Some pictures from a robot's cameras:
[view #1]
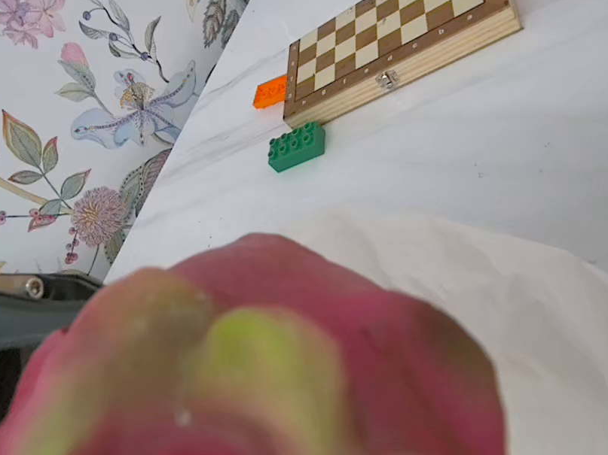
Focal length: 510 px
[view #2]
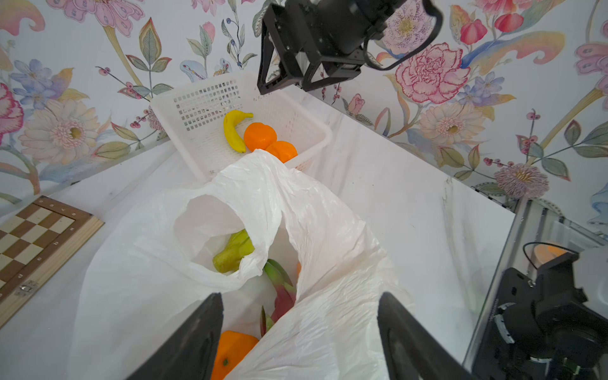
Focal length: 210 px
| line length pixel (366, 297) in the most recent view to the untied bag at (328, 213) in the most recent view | 10 centimeters |
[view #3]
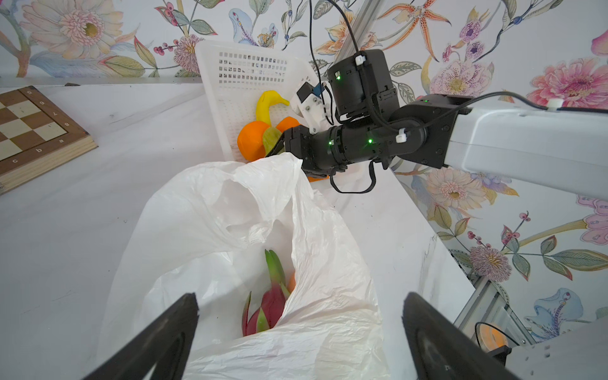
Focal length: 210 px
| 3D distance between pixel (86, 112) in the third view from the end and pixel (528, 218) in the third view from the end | 61 centimeters |
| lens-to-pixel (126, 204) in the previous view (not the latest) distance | 43 centimeters |
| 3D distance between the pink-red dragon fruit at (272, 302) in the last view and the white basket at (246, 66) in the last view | 47 centimeters |
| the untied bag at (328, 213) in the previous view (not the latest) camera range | 28 centimeters |
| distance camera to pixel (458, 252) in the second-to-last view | 40 centimeters |
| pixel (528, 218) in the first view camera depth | 39 centimeters |
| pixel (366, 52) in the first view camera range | 54 centimeters |
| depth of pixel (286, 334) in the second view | 23 centimeters |
